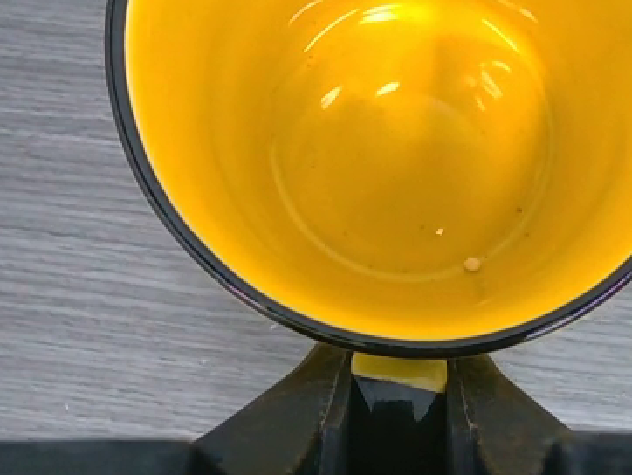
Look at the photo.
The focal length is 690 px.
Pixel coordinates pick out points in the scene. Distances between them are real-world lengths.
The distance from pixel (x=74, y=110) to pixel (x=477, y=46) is 5.0 inches.
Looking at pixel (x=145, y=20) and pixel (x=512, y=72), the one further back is pixel (x=512, y=72).
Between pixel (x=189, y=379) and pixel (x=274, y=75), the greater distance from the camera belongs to pixel (x=189, y=379).
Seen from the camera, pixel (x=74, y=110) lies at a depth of 8.4 inches.
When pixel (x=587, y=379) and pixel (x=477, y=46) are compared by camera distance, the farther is pixel (x=587, y=379).
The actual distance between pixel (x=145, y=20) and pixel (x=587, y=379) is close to 6.1 inches.
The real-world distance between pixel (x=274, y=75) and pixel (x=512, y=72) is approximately 2.0 inches.
